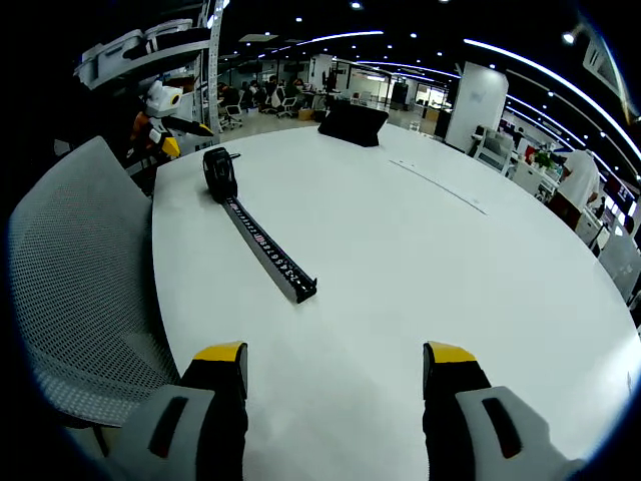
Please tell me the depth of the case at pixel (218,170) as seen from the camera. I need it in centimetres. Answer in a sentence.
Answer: Along the camera's viewing axis, the case at pixel (218,170) is 30.5 centimetres out.
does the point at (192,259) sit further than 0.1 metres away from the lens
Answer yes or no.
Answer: yes
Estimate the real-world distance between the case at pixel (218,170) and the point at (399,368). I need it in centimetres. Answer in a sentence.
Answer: A string stretched from the case at pixel (218,170) to the point at (399,368) would measure 37.1 centimetres.
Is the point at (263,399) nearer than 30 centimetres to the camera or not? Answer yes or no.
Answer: yes
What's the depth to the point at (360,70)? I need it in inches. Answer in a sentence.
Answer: From the viewpoint of this photo, the point at (360,70) is 175.5 inches away.
